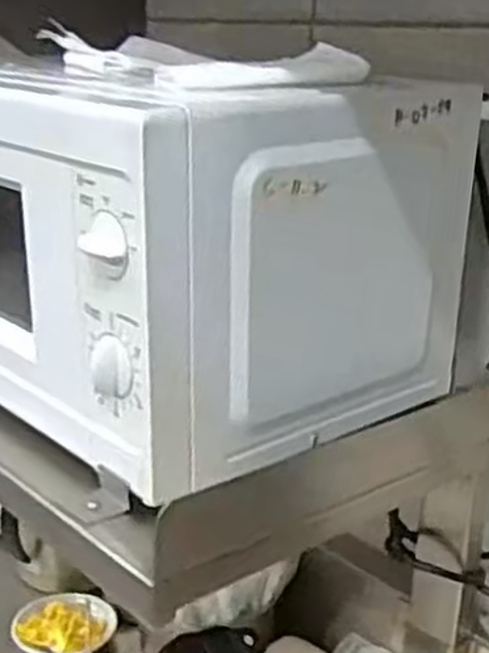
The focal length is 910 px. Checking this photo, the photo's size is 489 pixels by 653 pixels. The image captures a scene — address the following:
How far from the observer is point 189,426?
560 mm

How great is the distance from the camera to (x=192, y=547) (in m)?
0.517

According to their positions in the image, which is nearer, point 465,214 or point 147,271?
point 147,271

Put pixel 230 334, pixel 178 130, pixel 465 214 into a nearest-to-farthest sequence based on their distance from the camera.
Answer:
pixel 178 130, pixel 230 334, pixel 465 214

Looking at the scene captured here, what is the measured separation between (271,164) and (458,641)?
466mm

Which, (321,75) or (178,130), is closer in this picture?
(178,130)

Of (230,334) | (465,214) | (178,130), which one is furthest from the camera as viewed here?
(465,214)

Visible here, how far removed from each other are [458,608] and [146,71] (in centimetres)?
49.5

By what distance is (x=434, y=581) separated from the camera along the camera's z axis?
75.6 centimetres

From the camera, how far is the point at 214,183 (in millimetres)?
520

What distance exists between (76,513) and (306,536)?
0.150m

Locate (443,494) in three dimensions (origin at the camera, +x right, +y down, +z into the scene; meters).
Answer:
(0.165, 0.139, 0.742)

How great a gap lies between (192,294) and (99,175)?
8.6cm

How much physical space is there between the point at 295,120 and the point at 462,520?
1.206ft

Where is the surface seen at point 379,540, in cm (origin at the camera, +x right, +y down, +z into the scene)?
(11.7, 18.5, 77.3)

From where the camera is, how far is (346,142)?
1.933ft

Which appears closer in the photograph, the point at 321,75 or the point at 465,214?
the point at 321,75

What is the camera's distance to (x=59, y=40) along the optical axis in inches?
28.94

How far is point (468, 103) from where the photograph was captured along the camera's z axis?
65.9cm

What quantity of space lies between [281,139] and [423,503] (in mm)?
355

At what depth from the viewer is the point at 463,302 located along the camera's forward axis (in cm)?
72.6

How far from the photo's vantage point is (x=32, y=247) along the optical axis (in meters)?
0.619

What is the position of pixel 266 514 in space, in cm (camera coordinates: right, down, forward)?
(1.4, 11.9, 56.5)
